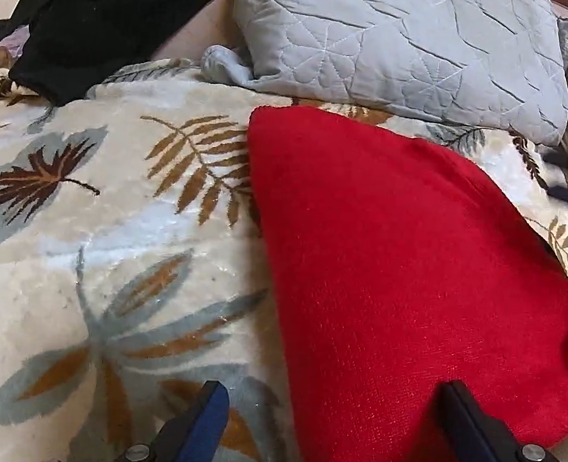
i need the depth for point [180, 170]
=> 24.4 cm
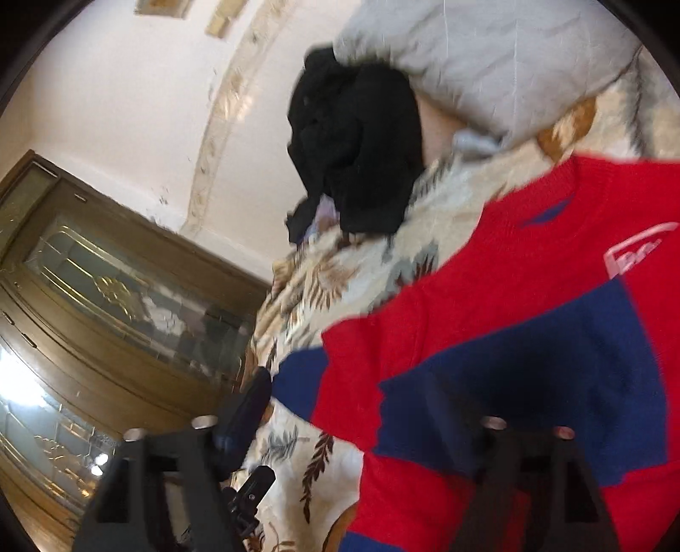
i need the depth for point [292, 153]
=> 65.0 cm
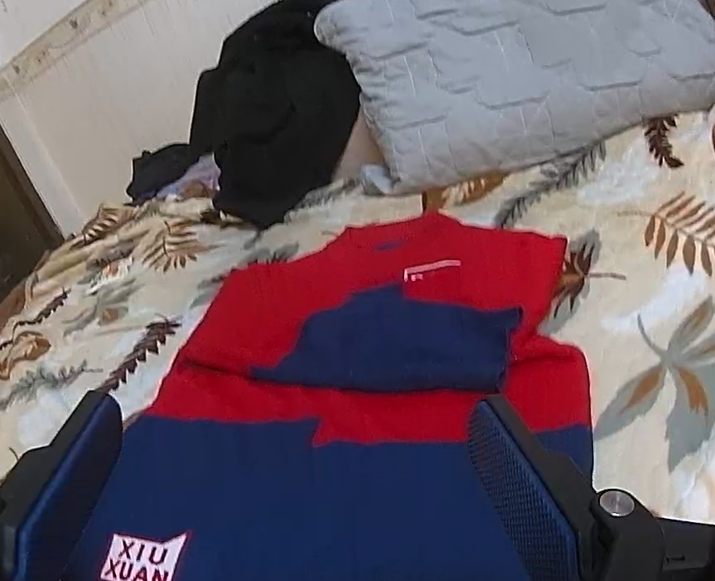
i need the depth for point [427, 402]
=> 38.2 cm
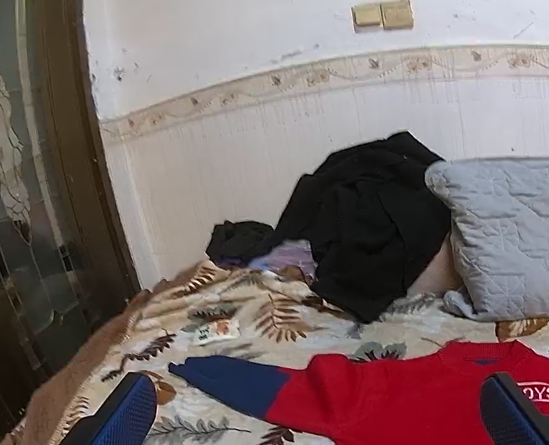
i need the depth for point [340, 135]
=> 109.9 cm
